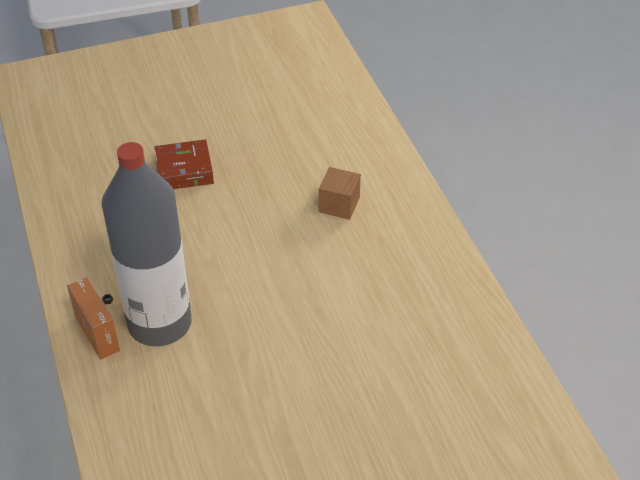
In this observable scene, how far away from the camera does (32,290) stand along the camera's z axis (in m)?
2.612

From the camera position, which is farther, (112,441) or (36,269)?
(36,269)

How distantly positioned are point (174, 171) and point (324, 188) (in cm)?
23.6

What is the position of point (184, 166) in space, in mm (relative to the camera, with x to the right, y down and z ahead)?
(-207, -112, 1593)

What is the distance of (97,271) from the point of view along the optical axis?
1.484 metres

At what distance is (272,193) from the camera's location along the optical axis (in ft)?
5.227

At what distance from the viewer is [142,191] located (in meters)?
1.212

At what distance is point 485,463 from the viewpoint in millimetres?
1273

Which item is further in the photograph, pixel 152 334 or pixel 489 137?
pixel 489 137

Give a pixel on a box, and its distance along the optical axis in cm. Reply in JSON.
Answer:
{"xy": [185, 164], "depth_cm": 159.6}

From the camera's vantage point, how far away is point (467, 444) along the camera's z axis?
1292 millimetres

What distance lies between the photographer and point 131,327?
1384 millimetres

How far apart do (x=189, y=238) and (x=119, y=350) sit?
0.721ft

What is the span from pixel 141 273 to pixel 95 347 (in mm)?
150

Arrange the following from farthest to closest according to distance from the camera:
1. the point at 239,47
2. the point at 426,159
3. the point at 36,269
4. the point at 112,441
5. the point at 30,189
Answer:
the point at 426,159 → the point at 239,47 → the point at 30,189 → the point at 36,269 → the point at 112,441

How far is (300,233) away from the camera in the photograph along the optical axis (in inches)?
60.47

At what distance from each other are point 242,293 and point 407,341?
0.241 m

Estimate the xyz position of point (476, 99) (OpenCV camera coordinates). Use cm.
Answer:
(47.0, -42.2, 313.1)
